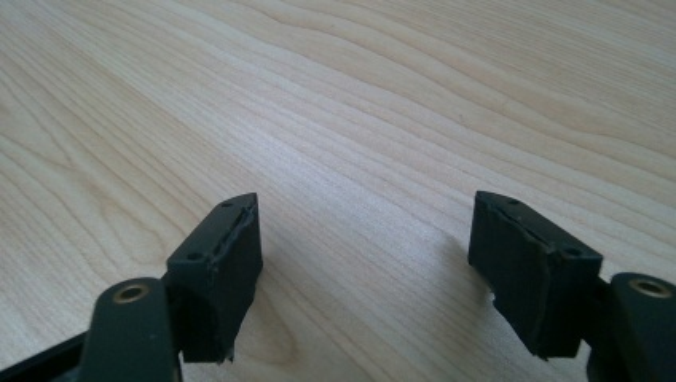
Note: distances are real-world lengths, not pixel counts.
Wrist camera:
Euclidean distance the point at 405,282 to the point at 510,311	1.3 in
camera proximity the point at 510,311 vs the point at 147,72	the point at 510,311
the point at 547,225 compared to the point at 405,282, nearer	the point at 547,225
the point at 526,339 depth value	2.8 in
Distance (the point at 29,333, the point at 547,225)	5.3 in
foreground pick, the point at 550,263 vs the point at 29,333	the point at 550,263
